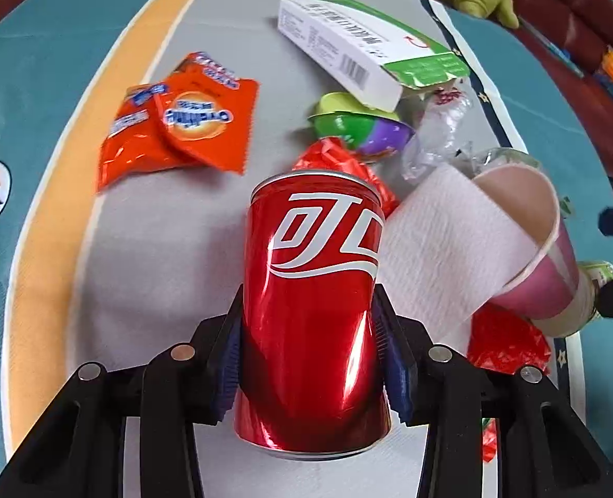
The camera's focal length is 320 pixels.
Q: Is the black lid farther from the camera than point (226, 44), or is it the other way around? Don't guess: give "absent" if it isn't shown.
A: absent
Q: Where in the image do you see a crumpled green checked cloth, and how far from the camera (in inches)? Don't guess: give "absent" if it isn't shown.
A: absent
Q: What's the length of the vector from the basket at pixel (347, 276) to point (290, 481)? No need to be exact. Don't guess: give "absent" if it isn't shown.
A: absent
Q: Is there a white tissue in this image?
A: Yep.
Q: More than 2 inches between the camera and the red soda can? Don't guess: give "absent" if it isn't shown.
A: Yep.
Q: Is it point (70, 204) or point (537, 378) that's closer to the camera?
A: Point (537, 378).
